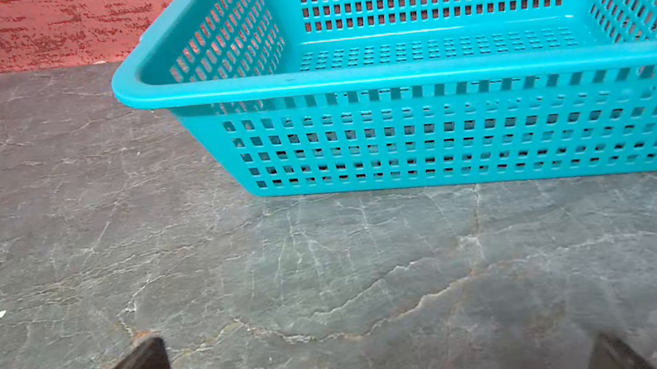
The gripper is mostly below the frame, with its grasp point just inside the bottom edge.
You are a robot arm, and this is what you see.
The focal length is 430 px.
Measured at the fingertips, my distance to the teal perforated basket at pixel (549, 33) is 368 millimetres.
